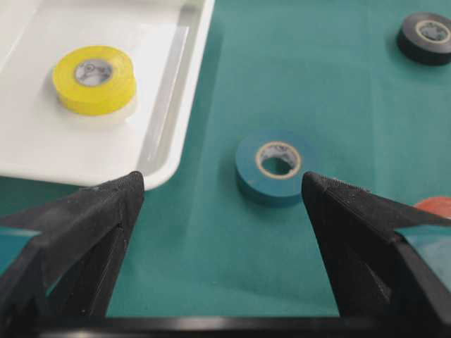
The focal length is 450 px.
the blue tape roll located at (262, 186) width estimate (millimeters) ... 65
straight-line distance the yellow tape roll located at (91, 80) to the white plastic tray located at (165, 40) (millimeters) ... 103
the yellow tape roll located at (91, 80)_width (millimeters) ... 72
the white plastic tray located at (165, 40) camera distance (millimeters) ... 485
